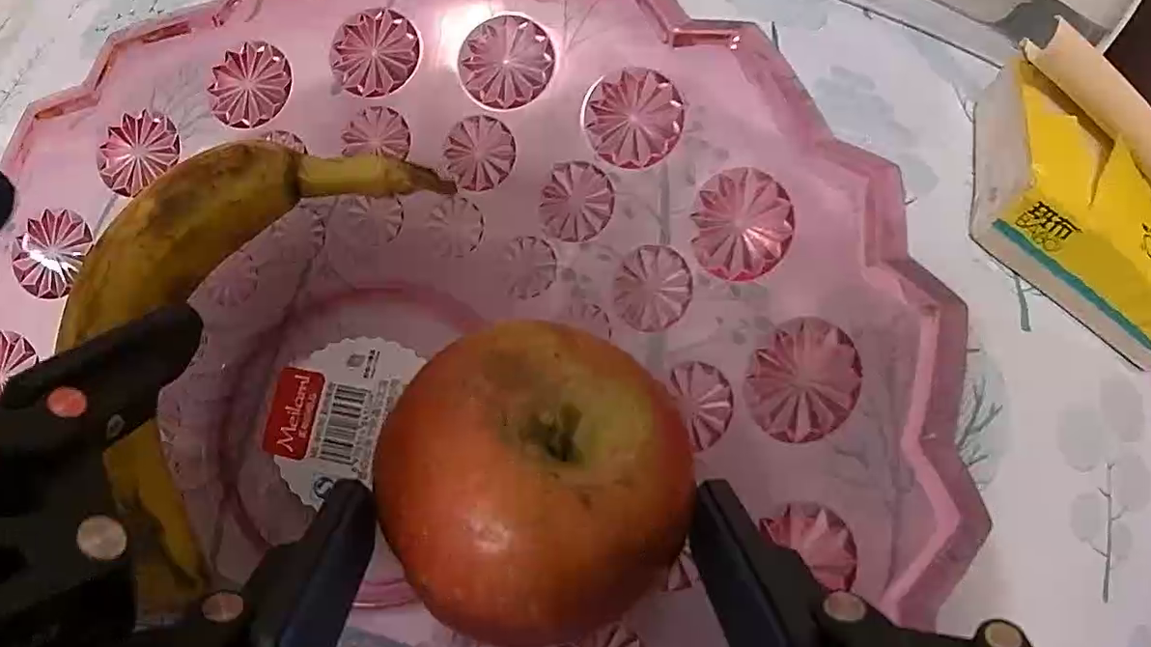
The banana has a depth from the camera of 14.3 centimeters.
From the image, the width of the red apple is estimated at 5.4 centimeters.
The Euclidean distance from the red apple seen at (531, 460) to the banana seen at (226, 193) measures 11.5 centimeters.
